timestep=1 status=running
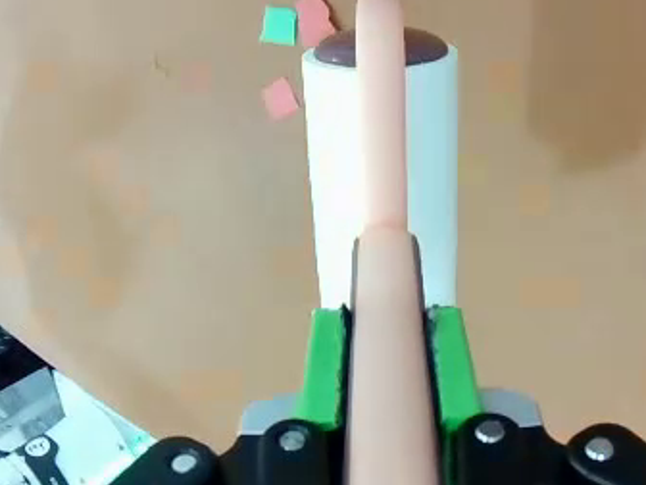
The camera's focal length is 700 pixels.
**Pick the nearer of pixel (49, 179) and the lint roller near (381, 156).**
The lint roller near (381, 156) is nearer the lens.

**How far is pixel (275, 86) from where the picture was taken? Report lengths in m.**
I'd estimate 0.398 m.

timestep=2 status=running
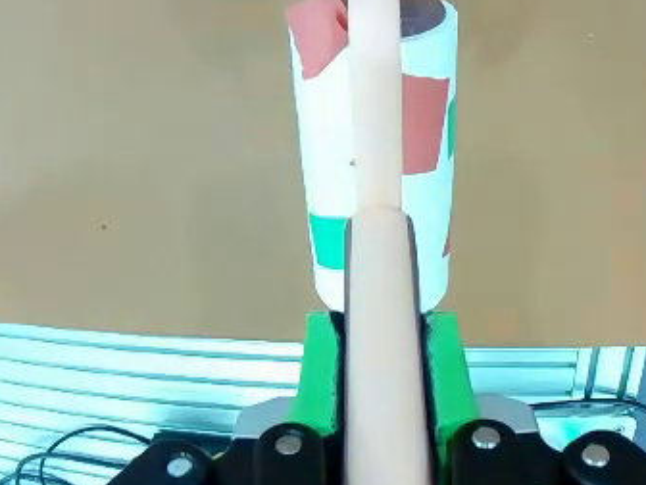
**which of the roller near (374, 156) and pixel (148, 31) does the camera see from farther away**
Pixel (148, 31) is the farther one.

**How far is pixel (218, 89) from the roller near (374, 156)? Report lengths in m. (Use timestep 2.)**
My estimate is 0.236 m.

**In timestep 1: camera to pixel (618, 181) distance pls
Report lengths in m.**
It's about 0.282 m away.

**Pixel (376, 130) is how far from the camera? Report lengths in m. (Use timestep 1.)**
The camera is 0.165 m from pixel (376, 130).

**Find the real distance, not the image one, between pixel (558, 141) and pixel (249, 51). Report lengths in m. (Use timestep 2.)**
Straight line: 0.177 m.

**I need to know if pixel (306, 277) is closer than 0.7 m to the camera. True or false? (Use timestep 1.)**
true

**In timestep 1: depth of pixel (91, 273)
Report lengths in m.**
It's 0.636 m away.

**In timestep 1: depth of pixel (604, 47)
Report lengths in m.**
I'd estimate 0.266 m.

